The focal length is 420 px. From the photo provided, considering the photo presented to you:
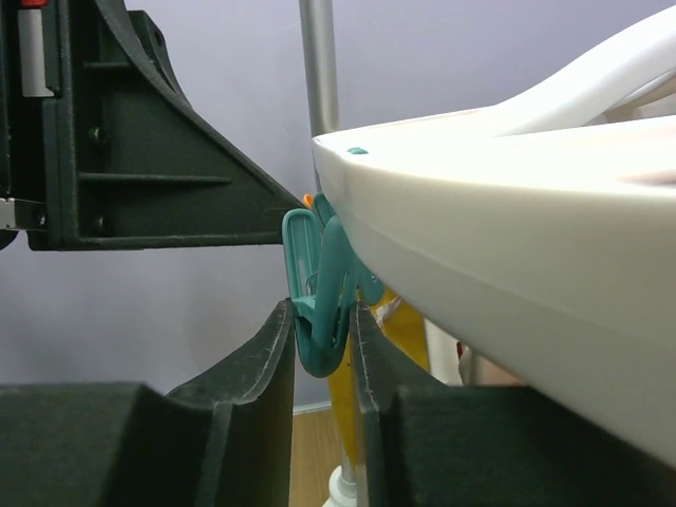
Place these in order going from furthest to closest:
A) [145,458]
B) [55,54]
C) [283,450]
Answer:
[55,54], [283,450], [145,458]

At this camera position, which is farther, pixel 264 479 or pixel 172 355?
pixel 172 355

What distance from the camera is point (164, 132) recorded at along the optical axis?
0.475 feet

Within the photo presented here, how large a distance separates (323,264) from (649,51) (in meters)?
0.137

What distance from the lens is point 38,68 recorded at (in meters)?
0.131

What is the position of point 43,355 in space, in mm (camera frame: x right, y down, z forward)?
(-416, 140, 574)

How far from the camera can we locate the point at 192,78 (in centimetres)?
45.3

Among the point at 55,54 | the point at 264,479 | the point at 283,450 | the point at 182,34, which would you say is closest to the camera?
the point at 264,479

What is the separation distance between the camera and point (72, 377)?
1.951 feet

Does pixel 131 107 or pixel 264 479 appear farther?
pixel 131 107

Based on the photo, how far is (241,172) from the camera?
5.80 inches

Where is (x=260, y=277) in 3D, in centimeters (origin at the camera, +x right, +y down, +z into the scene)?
(-10.9, 2.9, 56.1)

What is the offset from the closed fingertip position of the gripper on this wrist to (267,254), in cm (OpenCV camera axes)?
(-9.0, -2.2, 39.9)

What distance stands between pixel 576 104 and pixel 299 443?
1.748ft

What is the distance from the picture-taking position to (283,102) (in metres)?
0.473

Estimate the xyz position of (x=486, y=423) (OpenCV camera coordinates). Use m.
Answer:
(0.011, 0.013, 0.032)

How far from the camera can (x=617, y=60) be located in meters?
0.146

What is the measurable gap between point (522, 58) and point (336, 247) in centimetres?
47.6

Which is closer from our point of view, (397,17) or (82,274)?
(397,17)

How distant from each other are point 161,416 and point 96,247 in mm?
116

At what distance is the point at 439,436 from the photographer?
0.031 meters

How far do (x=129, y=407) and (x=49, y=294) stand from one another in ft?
2.043

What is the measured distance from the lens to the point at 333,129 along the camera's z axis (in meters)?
0.270

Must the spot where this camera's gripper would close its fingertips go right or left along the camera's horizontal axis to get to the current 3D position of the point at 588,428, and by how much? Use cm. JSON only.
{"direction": "right", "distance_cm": 2.5}

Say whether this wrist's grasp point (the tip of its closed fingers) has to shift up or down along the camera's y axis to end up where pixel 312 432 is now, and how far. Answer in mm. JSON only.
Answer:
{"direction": "down", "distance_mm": 225}

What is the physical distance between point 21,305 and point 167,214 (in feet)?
1.773

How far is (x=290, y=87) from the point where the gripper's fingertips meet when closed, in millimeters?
385
